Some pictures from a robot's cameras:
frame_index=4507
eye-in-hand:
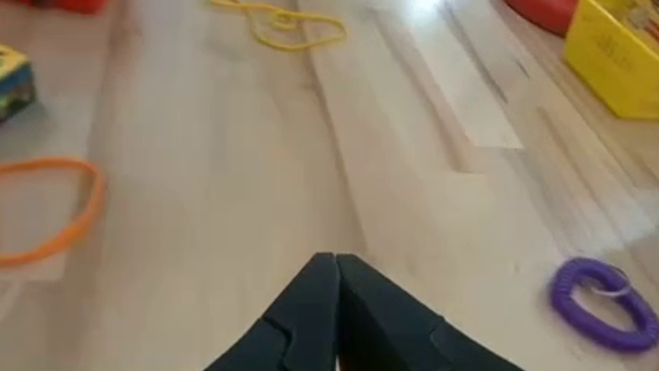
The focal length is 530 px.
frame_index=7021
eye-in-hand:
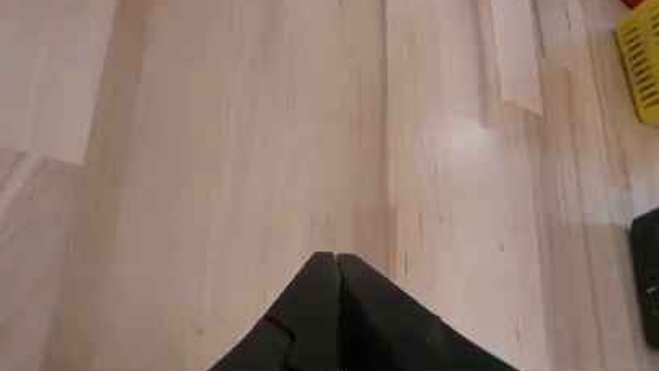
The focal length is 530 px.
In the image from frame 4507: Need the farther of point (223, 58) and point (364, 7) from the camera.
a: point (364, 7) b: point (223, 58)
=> a
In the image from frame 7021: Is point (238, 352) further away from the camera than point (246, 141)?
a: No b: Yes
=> a
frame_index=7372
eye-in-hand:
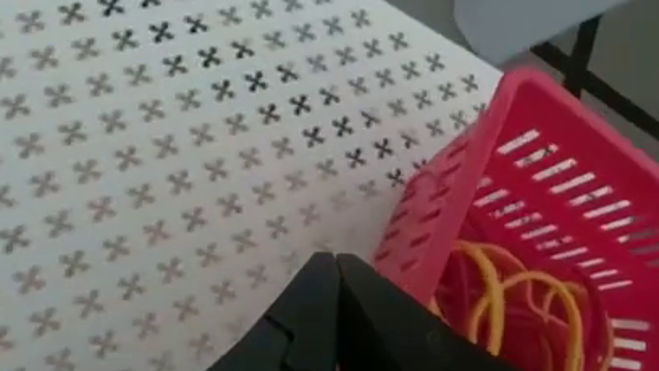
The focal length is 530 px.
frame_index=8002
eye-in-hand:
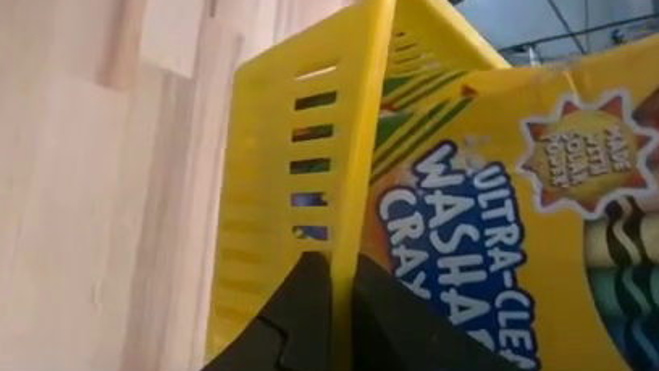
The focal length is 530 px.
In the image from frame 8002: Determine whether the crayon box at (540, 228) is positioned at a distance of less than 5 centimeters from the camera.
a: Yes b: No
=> b
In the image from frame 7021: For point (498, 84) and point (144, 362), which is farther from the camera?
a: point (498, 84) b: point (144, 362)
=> a
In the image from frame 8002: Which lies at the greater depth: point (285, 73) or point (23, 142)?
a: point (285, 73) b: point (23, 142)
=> b
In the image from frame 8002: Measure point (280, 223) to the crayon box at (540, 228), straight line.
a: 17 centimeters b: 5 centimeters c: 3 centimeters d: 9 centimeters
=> b
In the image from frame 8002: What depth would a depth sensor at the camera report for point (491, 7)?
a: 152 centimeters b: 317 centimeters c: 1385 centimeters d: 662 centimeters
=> b
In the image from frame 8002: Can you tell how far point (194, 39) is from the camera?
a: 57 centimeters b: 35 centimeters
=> b
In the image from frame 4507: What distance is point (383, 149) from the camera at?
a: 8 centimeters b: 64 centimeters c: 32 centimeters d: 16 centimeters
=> c
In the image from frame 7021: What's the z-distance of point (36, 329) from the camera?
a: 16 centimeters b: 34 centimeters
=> a
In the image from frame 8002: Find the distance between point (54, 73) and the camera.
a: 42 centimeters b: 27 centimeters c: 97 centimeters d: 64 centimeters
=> b
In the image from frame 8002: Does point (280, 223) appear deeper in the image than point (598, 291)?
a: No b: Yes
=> b
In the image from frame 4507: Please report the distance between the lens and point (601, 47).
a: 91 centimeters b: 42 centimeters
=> b
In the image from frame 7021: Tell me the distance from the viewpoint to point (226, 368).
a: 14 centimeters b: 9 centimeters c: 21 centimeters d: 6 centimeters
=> d
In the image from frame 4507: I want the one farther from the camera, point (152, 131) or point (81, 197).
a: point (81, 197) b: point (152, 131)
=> b
